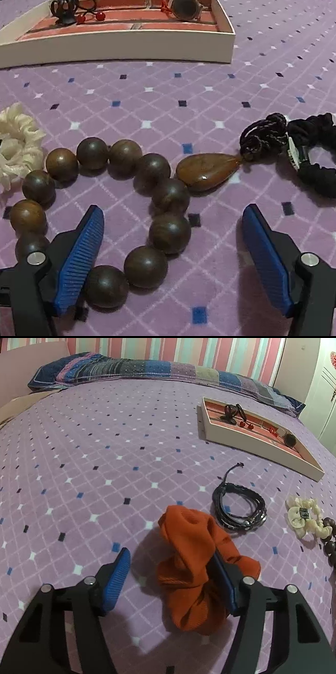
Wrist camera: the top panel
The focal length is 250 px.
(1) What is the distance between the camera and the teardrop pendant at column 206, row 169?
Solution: about 13.7 centimeters
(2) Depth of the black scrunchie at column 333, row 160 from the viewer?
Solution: about 14.9 centimeters
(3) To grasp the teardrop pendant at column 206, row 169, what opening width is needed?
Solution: about 2.2 centimeters
